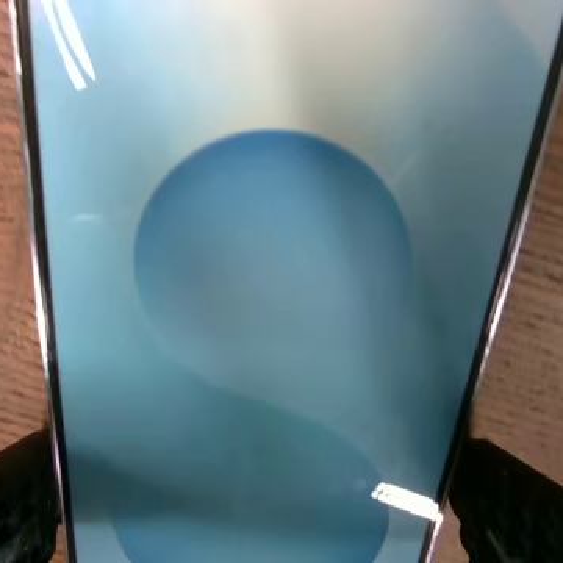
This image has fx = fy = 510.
(1) Calculate the tool-frame translation, excluding approach, that aligns the gripper with the phone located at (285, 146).
Solution: It needs 0.4 centimeters to the right and 5.8 centimeters up.
(2) Find the depth of the phone.
Solution: I'd estimate 7.1 centimeters.
